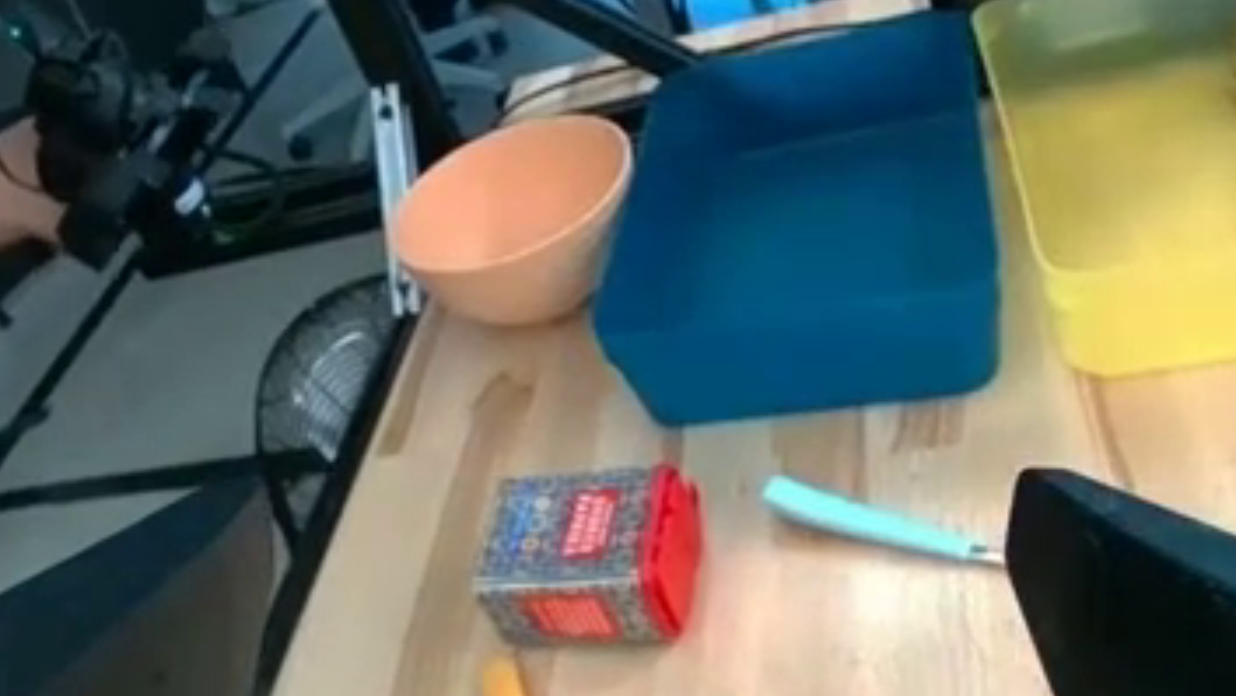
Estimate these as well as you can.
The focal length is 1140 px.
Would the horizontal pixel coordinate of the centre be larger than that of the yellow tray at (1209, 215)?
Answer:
no
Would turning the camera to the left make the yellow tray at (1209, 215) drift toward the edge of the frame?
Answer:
yes
